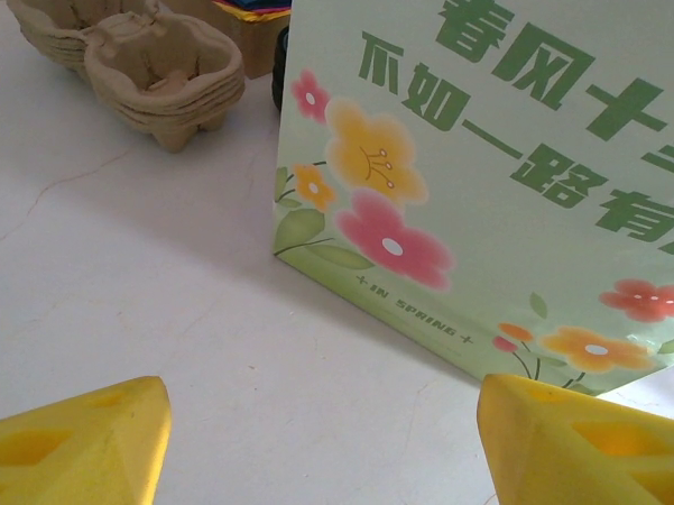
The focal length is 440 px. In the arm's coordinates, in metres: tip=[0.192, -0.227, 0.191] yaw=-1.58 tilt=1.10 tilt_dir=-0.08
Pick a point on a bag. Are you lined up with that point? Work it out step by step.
Bag: at (476, 185)
Spot straight below the gripper: (280, 500)
Offset right in the image ≈ 0.063 m
Offset up in the image ≈ 0.089 m
Image right, in the arm's axes = (cos(yaw), sin(yaw)) = (cos(-1.58), sin(-1.58)) = (-0.009, -1.000)
Image up, in the arm's axes = (-sin(yaw), cos(yaw)) = (1.000, -0.009)
Move = offset right × image right + offset up × image up = 0.063 × (-0.009, -1.000) + 0.089 × (1.000, -0.009) = (0.088, -0.064) m
Target = tip + move = (0.192, -0.227) + (0.088, -0.064) = (0.280, -0.291) m
Distance to move = √(0.088² + (-0.064)²) = 0.109 m
Lined up (within 0.02 m)? 0.109 ≥ 0.02, so no
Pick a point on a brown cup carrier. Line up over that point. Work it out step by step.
Brown cup carrier: at (164, 70)
Spot straight below the gripper: (280, 500)
Offset right in the image ≈ -0.116 m
Offset up in the image ≈ 0.313 m
Image right, in the arm's axes = (cos(yaw), sin(yaw)) = (cos(-1.58), sin(-1.58)) = (-0.009, -1.000)
Image up, in the arm's axes = (-sin(yaw), cos(yaw)) = (1.000, -0.009)
Move = offset right × image right + offset up × image up = -0.116 × (-0.009, -1.000) + 0.313 × (1.000, -0.009) = (0.314, 0.113) m
Target = tip + move = (0.192, -0.227) + (0.314, 0.113) = (0.506, -0.114) m
Distance to move = √(0.314² + 0.113²) = 0.334 m
Lined up before the move (within 0.02 m)? 0.334 ≥ 0.02, so no
